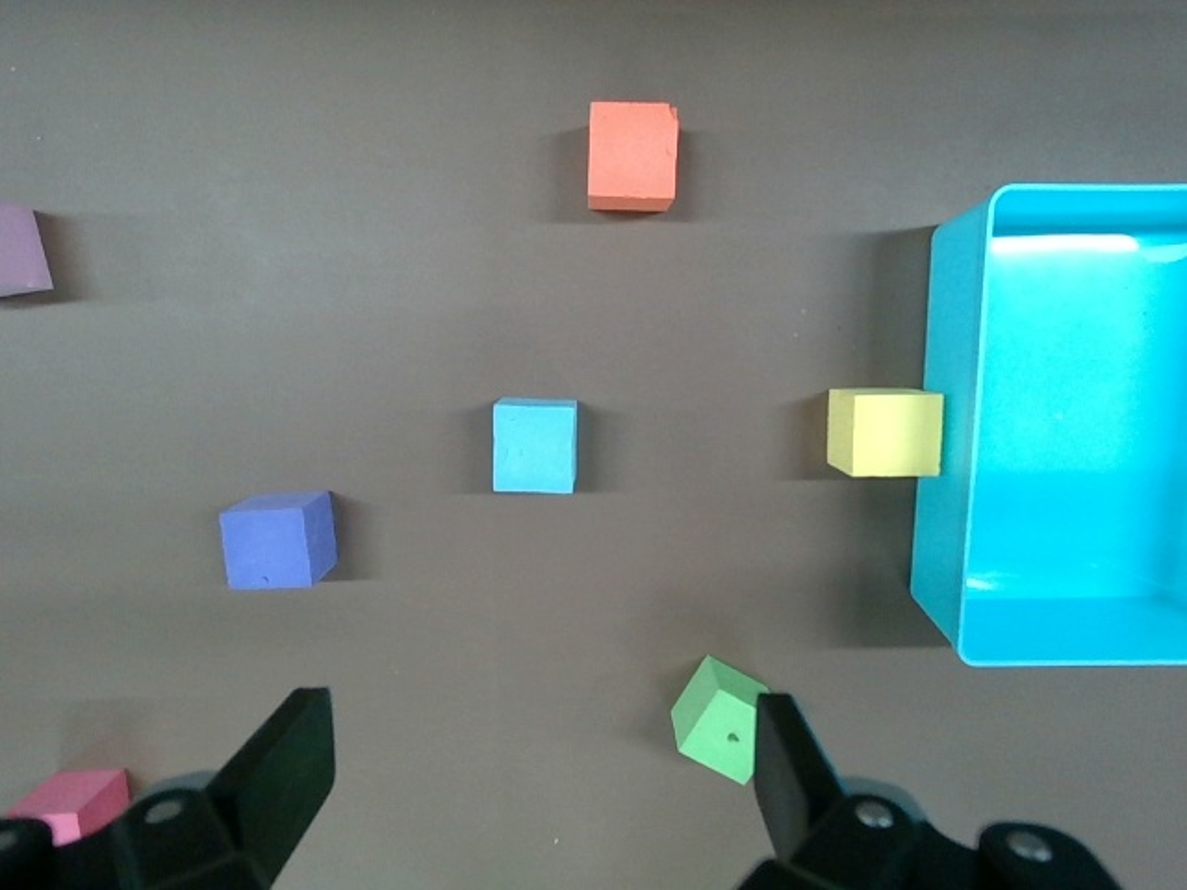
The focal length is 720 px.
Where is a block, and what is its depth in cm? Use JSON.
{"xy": [633, 134], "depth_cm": 47.8}
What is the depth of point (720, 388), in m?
0.565
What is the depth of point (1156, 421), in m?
0.566
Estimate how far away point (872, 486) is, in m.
0.577
